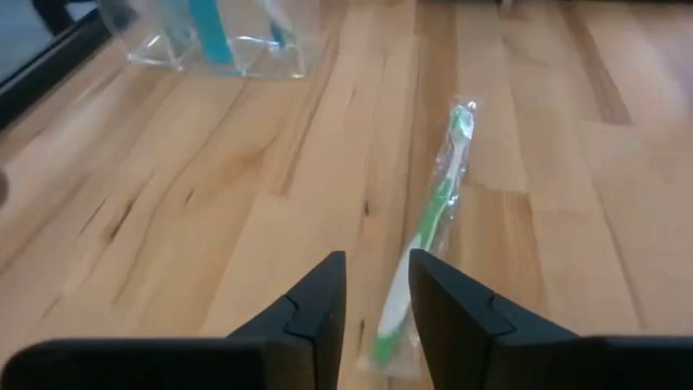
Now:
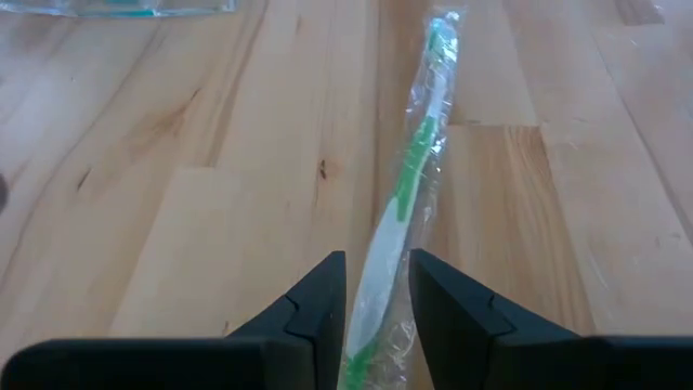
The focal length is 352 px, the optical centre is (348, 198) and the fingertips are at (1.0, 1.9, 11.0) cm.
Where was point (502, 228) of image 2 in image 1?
[494, 264]
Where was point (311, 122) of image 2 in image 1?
[359, 172]
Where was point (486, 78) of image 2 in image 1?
[493, 154]
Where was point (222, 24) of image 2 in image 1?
[295, 87]
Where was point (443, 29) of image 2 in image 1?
[463, 114]
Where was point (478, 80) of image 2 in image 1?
[486, 155]
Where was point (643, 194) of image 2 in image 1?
[599, 250]
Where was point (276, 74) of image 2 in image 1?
[334, 132]
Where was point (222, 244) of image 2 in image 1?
[291, 255]
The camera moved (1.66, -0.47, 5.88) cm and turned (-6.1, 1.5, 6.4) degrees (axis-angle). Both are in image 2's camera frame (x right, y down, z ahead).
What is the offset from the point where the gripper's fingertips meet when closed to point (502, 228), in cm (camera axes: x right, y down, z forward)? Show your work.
Match in image 1: (494, 264)
Lens distortion: small
Corrected for the turn = (494, 264) rotated by (6.1, -1.5, -6.4) degrees = (486, 210)
Shift in y = 210 − 228 = -18 px
Pixels from centre = 210 − 198 = 12 px
Depth = (focal length × move down − pixels from centre × move ahead) / shift = (352 × (-0.47) − 12 × 5.88) / (-18) = (-165.44 − 70.56) / (-18) = -236 / (-18) = 13.1 cm
Right of the camera = (x − centre x) × depth / focal length = (502 − 348) × 13.1 / 352 = 5.7 cm
Down from the camera = (y − centre y) × depth / focal length = (228 − 198) × 13.1 / 352 = 1.1 cm
Offset = (right, down, depth) − fingertips = (5.7, 1.1, 13.1) − (1.0, 1.9, 11.0) = (4.7, -0.8, 2.1) cm
Would closing now pinch that exact spot? no
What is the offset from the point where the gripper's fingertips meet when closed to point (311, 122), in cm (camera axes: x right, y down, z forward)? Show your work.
Match in image 1: (359, 172)
Lens distortion: small
Corrected for the turn = (359, 172) rotated by (6.1, -1.5, -6.4) degrees = (345, 133)
Shift in x = 345 − 311 = 34 px
Pixels from centre = 345 − 348 = -3 px
Depth = (focal length × move right − pixels from centre × move ahead) / shift = (352 × 1.66 − (-3) × 5.88) / 34 = (584.32 − (-17.64)) / 34 = 601.96 / 34 = 17.7 cm
Right of the camera = (x − centre x) × depth / focal length = (311 − 348) × 17.7 / 352 = -1.9 cm
Down from the camera = (y − centre y) × depth / focal length = (122 − 198) × 17.7 / 352 = -3.8 cm
Offset = (right, down, depth) − fingertips = (-1.9, -3.8, 17.7) − (1.0, 1.9, 11.0) = (-2.9, -5.7, 6.7) cm
Would closing now pinch that exact spot? no
